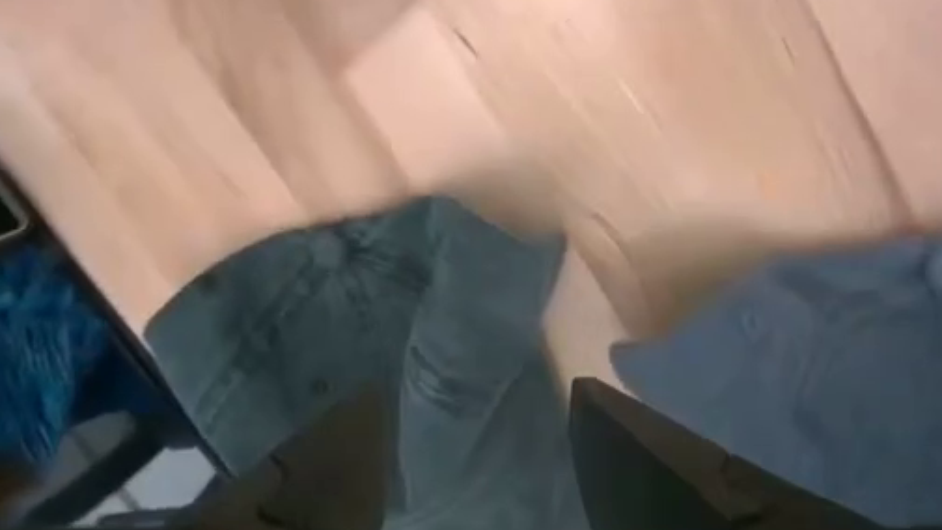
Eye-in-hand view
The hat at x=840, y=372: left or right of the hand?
right
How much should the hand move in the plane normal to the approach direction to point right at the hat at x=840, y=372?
10.9 centimetres to the right; 2.5 centimetres down.
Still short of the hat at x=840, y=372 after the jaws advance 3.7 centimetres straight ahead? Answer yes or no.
Yes.
